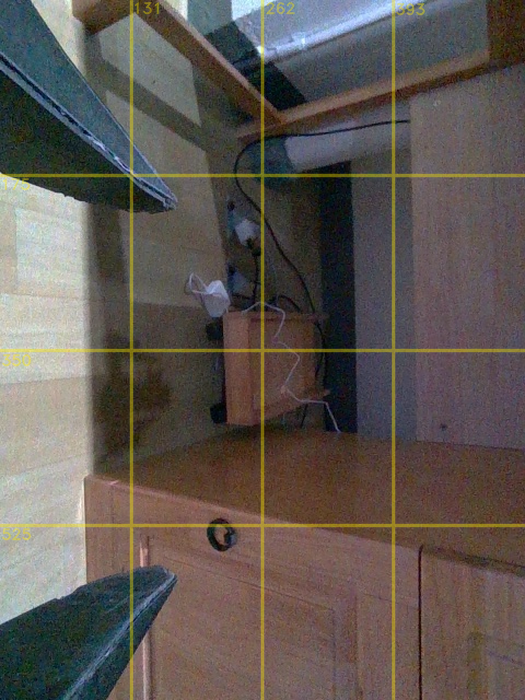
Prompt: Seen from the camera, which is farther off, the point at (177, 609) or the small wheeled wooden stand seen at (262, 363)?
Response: The small wheeled wooden stand seen at (262, 363).

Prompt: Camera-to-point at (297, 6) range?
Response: 34.4 inches.

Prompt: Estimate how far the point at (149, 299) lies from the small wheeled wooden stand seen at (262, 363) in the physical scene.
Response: 14.3 inches.

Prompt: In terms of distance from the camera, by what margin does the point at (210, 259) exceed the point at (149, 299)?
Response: 6.6 inches.

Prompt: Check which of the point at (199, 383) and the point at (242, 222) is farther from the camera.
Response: The point at (242, 222).

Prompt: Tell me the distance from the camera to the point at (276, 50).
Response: 38.2 inches.

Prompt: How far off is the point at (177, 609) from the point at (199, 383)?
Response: 18.0 inches.

